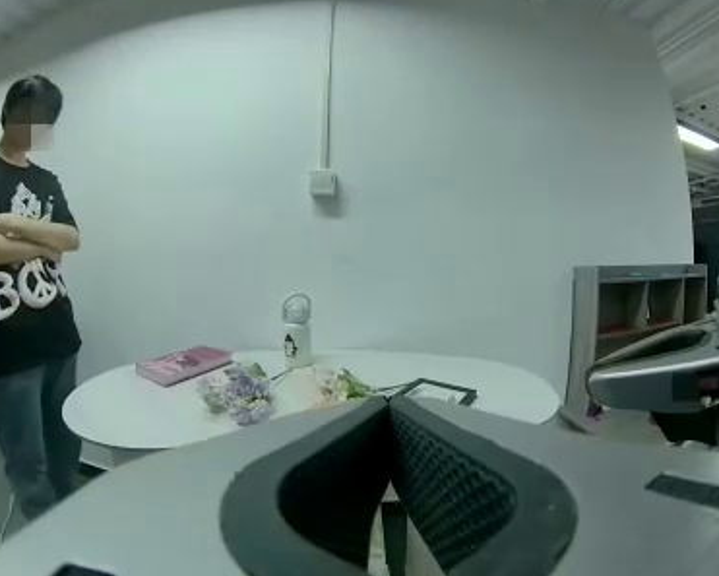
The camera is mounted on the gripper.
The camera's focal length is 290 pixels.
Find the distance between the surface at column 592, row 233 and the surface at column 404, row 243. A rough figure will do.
roughly 81 cm
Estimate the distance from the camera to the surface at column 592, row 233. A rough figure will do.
roughly 98 cm
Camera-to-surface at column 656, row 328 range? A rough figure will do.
roughly 90 cm
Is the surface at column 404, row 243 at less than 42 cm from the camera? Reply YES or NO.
NO
